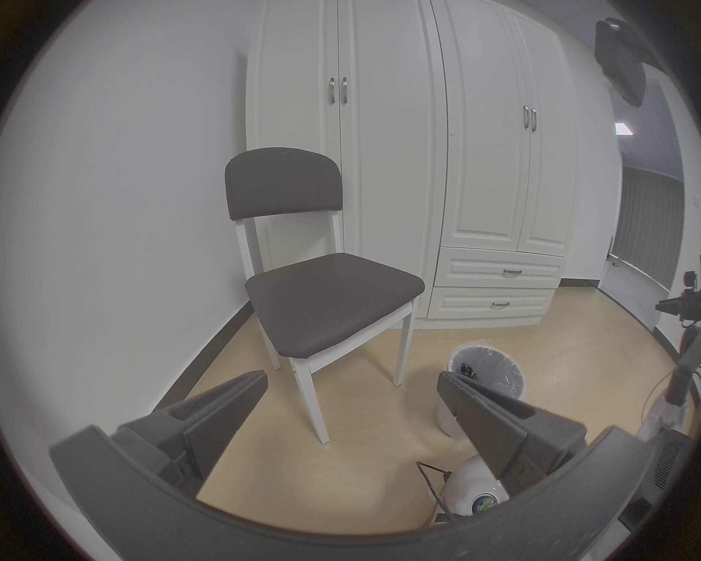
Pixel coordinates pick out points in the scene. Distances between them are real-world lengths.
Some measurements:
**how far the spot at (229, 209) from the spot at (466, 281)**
I get 0.941 meters.

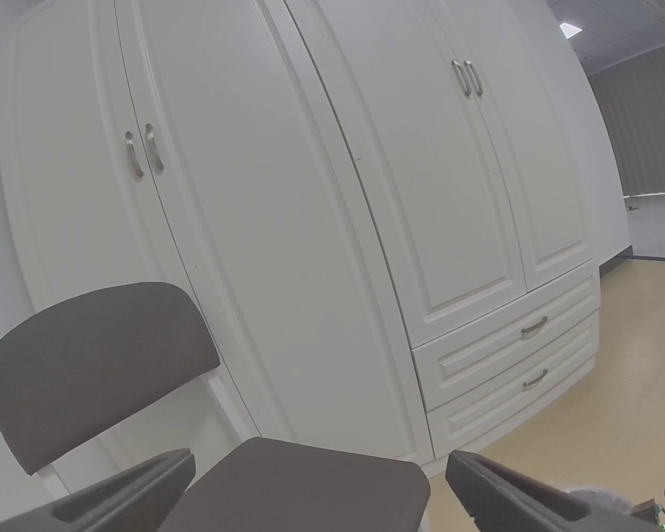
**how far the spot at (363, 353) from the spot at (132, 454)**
I get 0.612 meters.

